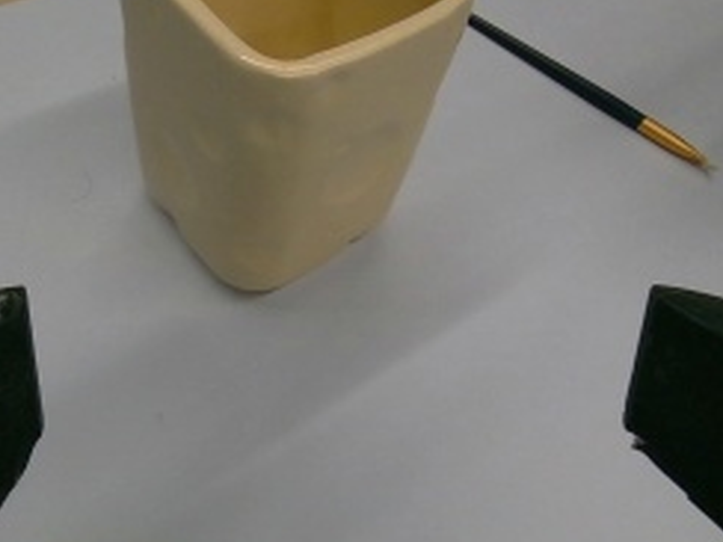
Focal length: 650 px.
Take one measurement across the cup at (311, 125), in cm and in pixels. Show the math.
True size ~ 10.0 cm
Opposite edges: (134, 125), (425, 125)
Apparent size = 425 - 134 = 291 px
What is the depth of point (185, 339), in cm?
24.0
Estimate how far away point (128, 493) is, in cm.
21.1
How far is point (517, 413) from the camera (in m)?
0.24
